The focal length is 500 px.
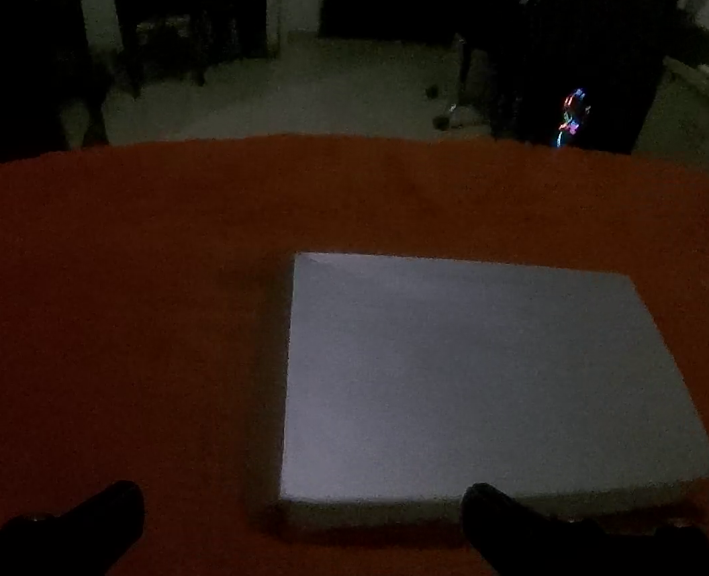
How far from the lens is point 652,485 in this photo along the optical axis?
29.8 cm

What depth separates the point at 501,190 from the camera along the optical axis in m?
0.640

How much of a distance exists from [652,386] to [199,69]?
2.490 metres

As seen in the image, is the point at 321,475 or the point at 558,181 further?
the point at 558,181

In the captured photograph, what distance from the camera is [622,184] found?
719 millimetres

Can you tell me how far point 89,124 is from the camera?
1407mm

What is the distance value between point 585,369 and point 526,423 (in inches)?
3.33

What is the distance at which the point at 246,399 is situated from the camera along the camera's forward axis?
0.372 m

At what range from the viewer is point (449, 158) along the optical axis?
27.13 inches

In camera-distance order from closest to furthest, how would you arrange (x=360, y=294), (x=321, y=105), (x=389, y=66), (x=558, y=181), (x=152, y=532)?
(x=152, y=532) < (x=360, y=294) < (x=558, y=181) < (x=321, y=105) < (x=389, y=66)

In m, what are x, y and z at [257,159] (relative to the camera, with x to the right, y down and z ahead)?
(-0.123, -0.171, 0.639)

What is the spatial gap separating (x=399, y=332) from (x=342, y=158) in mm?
340

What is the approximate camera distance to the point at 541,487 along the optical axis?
296 mm

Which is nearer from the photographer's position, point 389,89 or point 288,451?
point 288,451

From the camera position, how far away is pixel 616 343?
40.4 cm

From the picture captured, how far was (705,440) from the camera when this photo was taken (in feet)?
1.065

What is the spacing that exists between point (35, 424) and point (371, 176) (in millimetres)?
472

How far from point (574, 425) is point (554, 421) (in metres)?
0.016

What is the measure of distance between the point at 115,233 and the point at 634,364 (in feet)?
1.754

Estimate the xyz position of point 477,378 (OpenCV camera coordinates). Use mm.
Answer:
(92, 66, 364)

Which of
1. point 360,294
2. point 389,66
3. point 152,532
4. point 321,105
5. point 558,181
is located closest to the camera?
point 152,532

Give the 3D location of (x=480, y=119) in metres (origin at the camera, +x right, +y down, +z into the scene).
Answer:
(0.539, -0.724, 2.015)

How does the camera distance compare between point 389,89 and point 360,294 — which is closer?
point 360,294
